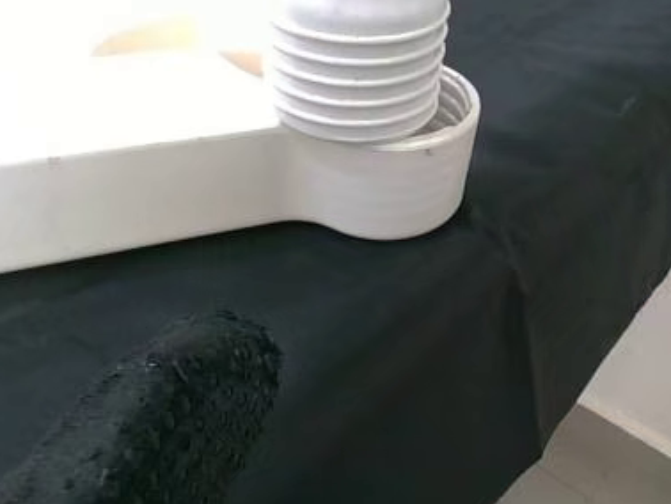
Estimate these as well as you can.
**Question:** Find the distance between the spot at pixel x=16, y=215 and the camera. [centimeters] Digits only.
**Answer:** 23.3

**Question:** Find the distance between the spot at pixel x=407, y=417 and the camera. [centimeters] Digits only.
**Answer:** 23.6

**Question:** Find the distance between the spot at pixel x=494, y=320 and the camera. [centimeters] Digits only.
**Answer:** 25.9

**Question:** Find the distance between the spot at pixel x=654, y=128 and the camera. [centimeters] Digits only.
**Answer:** 32.2

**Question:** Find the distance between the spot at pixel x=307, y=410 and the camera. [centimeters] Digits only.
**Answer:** 21.1

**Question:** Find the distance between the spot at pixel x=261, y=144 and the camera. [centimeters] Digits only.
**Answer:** 23.4

